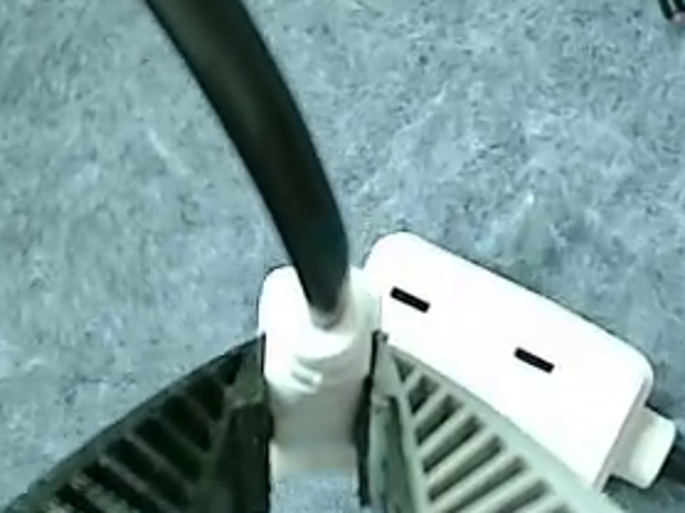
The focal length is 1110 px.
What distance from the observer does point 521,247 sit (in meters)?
0.195

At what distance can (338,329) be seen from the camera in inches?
4.83

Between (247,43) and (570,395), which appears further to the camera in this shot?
(570,395)

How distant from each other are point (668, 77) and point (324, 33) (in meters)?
0.063

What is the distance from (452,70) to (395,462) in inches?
4.07

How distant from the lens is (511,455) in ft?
0.361

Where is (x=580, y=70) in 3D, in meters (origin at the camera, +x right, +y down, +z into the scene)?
(0.041, -0.032, 0.193)

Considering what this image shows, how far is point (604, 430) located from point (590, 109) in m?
0.056

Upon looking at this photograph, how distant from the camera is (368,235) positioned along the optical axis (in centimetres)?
20.2

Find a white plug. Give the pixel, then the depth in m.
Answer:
[311,361], 0.123 m

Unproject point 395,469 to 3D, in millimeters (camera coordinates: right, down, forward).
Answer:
(5, 21, 111)

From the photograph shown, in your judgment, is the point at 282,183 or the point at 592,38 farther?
the point at 592,38

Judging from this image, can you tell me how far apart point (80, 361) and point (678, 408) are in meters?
0.111

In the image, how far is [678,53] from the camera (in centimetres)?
18.9

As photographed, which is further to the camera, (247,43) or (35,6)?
(35,6)

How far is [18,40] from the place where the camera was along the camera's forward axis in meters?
0.223

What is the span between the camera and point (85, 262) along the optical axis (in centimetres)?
21.7

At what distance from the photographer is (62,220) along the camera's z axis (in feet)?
0.718
